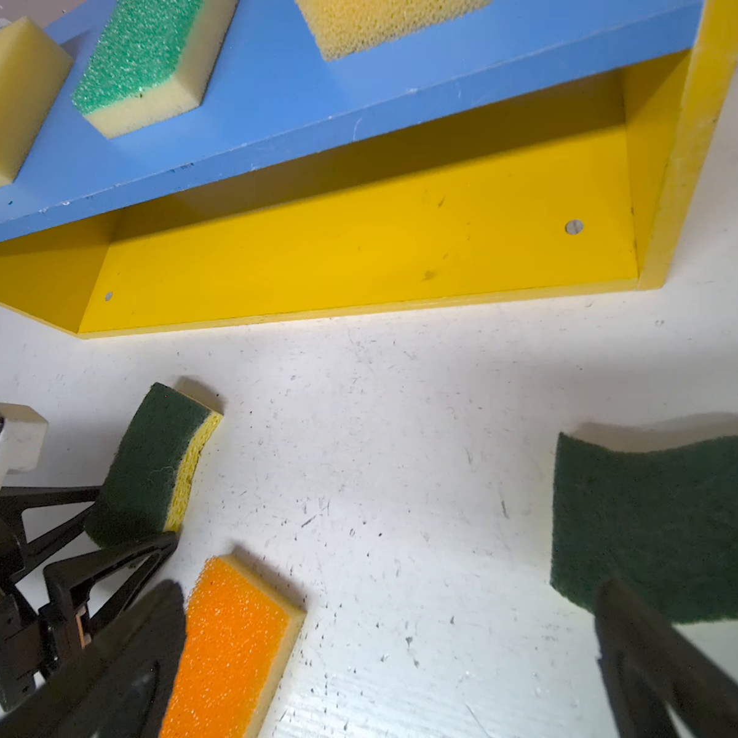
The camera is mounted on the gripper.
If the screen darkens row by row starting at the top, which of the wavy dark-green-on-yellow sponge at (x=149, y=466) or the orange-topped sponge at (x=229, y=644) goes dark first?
the wavy dark-green-on-yellow sponge

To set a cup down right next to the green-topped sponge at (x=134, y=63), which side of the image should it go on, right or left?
left

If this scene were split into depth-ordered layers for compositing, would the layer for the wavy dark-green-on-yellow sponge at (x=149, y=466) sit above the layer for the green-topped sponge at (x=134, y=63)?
no

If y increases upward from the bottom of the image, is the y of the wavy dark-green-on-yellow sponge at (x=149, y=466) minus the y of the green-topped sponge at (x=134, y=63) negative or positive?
negative

